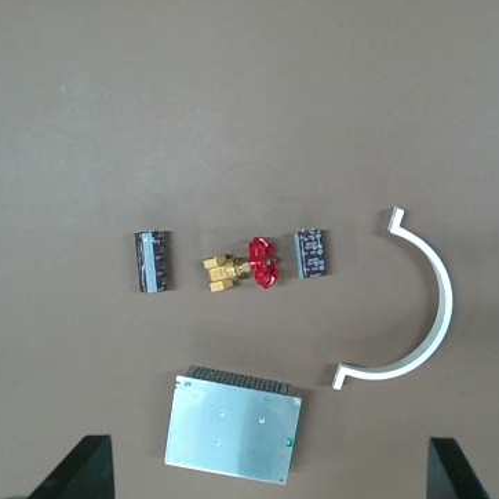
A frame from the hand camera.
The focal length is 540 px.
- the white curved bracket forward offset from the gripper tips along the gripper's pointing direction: 15.1 inches
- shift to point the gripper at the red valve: left by 1.2 inches, then up by 1.7 inches
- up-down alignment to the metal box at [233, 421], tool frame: down by 5.1 inches
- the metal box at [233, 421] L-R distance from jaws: left by 2.4 inches
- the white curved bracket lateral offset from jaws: right by 4.5 inches
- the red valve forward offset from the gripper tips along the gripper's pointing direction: 14.3 inches
